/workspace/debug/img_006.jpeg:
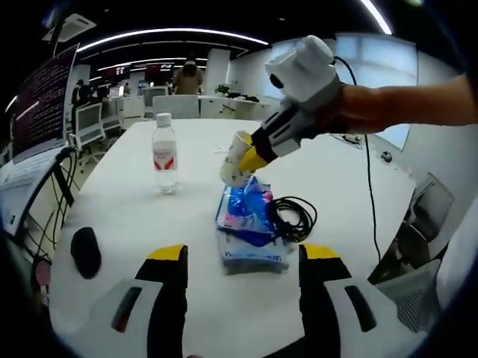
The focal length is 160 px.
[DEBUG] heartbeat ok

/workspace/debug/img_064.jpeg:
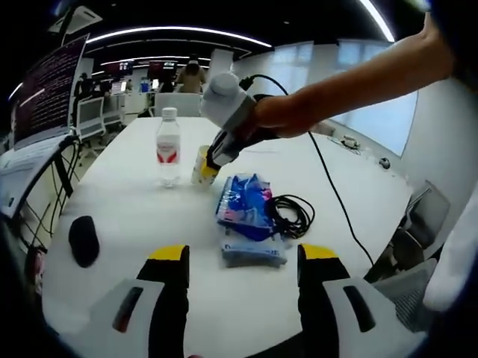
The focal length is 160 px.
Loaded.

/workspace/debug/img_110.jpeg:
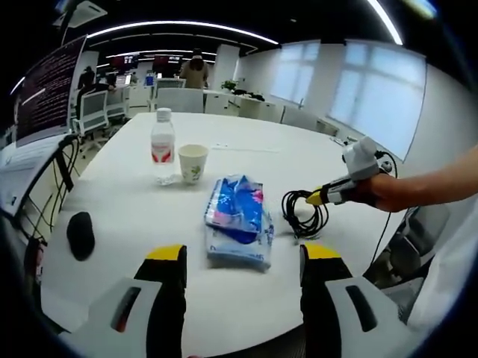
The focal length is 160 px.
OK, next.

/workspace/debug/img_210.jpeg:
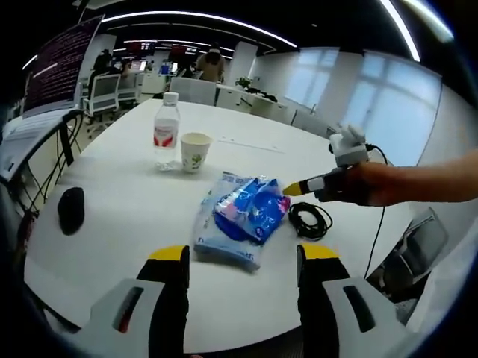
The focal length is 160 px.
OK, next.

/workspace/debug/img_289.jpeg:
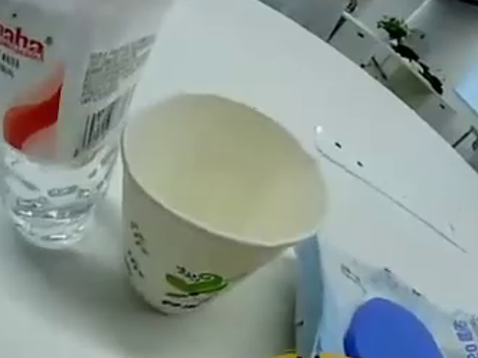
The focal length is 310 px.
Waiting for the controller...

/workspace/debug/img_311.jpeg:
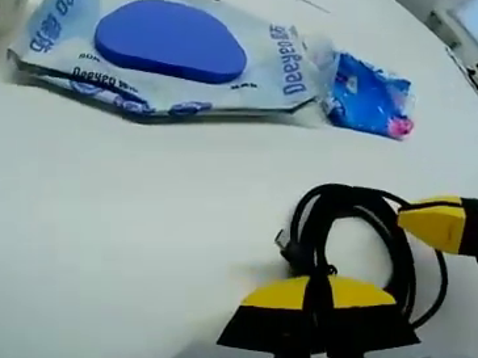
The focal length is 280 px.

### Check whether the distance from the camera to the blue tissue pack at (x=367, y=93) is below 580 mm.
Yes

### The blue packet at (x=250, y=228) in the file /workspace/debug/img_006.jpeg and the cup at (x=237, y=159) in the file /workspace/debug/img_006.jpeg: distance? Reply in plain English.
Best guess: 115 mm.

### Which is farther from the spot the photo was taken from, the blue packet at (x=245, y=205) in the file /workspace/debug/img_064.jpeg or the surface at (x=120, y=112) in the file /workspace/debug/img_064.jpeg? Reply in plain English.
The surface at (x=120, y=112) in the file /workspace/debug/img_064.jpeg is the farther one.

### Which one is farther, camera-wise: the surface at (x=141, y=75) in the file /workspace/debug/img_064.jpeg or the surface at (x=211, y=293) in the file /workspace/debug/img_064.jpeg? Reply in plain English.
The surface at (x=141, y=75) in the file /workspace/debug/img_064.jpeg, I'd say.

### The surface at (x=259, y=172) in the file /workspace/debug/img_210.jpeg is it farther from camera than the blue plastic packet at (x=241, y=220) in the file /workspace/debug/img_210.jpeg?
Yes

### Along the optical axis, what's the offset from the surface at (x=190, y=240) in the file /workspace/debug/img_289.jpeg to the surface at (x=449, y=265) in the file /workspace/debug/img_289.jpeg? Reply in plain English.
It's 212 mm farther away.

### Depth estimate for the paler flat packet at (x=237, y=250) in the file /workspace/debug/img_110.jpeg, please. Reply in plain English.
Somewhere near 234 mm.

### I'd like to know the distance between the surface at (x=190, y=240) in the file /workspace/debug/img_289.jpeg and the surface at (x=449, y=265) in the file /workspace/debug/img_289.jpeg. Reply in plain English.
Approximately 348 mm.

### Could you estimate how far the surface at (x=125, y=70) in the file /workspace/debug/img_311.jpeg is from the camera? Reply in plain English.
It's about 146 mm away.

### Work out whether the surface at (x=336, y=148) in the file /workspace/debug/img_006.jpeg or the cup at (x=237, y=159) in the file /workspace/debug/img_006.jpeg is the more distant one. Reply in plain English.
The surface at (x=336, y=148) in the file /workspace/debug/img_006.jpeg is deeper.

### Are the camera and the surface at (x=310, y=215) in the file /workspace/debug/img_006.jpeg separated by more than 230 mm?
Yes

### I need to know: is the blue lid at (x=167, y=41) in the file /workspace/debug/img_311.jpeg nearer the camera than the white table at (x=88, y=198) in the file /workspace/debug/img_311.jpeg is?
No

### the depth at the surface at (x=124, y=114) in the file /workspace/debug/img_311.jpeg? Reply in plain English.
That's 139 mm.

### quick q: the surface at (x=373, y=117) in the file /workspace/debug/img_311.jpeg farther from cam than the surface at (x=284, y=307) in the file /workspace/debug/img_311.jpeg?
Yes

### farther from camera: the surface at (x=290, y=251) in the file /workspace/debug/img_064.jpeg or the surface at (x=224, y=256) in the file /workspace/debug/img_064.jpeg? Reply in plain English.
I think the surface at (x=290, y=251) in the file /workspace/debug/img_064.jpeg.

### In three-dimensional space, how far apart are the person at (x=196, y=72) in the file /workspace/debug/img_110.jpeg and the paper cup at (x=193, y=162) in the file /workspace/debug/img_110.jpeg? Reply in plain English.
I get 2548 mm.

